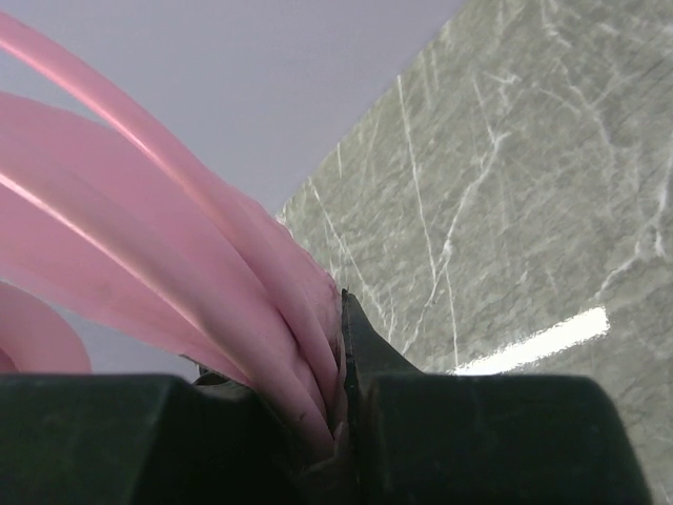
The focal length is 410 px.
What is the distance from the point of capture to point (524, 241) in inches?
17.43

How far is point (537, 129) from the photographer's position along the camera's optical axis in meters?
0.44

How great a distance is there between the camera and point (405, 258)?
0.57 metres

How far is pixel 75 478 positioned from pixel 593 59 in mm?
505

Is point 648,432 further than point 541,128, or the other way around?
point 541,128

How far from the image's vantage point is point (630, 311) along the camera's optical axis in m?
0.36

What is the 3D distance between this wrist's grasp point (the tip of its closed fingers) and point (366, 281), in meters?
0.47

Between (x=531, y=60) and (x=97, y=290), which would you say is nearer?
(x=97, y=290)

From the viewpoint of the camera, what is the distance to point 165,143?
75 mm

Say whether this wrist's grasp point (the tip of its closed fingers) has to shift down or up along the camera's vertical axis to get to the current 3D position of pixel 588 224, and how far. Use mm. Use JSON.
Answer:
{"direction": "up", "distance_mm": 43}

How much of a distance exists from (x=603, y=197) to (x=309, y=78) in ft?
1.30

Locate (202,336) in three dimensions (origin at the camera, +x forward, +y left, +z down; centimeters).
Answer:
(6.8, 2.4, 1.4)

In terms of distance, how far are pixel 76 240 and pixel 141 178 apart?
1.4cm

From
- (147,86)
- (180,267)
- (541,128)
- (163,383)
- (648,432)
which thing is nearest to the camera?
(163,383)

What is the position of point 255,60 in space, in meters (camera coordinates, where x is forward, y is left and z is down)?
(0.528, 0.115, -0.244)

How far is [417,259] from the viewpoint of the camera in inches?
21.65

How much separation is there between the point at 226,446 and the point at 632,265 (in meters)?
0.42

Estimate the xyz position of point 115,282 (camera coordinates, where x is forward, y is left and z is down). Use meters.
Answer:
(0.066, 0.037, 0.005)

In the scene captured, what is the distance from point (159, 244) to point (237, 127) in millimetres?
600

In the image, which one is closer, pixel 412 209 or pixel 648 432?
pixel 648 432

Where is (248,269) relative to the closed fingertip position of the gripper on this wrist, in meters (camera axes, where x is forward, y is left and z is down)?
(-0.070, 0.013, -0.015)

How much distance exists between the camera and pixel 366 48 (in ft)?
1.83

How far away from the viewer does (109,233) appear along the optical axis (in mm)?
60

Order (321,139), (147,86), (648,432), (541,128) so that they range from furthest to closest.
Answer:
(321,139), (147,86), (541,128), (648,432)

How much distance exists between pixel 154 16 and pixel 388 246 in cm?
39.7

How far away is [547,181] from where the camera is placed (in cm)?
42.9

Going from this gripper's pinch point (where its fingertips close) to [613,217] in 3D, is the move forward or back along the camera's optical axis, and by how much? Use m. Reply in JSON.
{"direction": "forward", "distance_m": 0.231}
